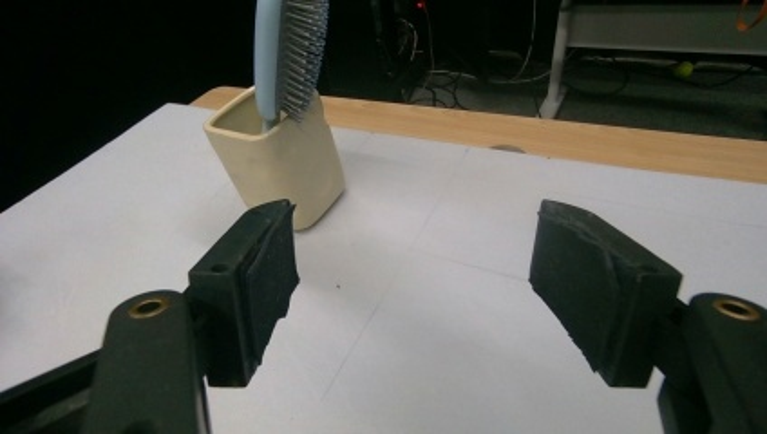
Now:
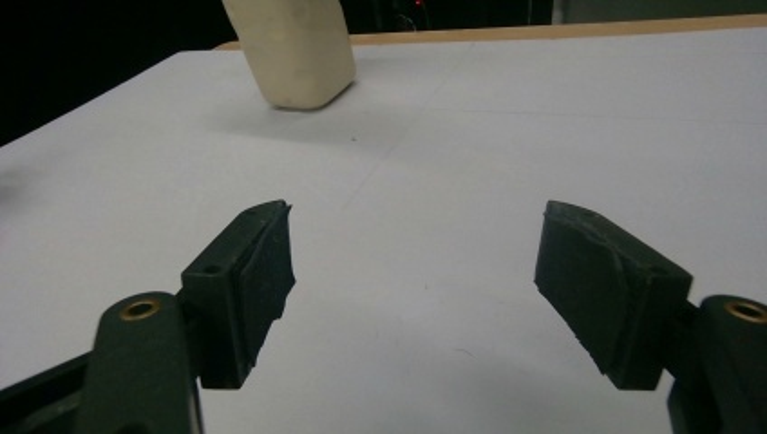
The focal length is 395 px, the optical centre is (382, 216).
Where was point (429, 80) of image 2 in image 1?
[420, 202]
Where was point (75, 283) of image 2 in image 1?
out of view
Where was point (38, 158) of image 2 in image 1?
[20, 252]
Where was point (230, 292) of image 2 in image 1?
on the gripper
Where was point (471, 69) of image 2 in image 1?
[463, 192]
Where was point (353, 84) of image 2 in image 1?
[344, 194]
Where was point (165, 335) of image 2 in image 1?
on the gripper
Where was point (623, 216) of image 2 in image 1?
out of view
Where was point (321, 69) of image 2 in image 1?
[309, 197]
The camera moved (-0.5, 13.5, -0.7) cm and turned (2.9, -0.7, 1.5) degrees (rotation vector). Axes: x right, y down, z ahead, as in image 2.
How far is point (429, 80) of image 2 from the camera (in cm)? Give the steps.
Same point in image 1: (420, 202)
Lens distortion: small
Without the rotation = (420, 202) rotated by (-2.9, 0.7, -1.5) degrees = (425, 221)
Shift in y = 221 − 80 = 141 px
Pixels from centre = 221 − 216 = 5 px
Depth = (focal length × move down − pixels from centre × move ahead) / shift = (395 × 13.5 − 5 × (-0.7)) / 141 = (5332.5 − (-3.5)) / 141 = 5336 / 141 = 37.8 cm
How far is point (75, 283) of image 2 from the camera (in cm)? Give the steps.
Same point in image 1: out of view, so can't triangulate
Depth by eye ≈ 25.6 cm
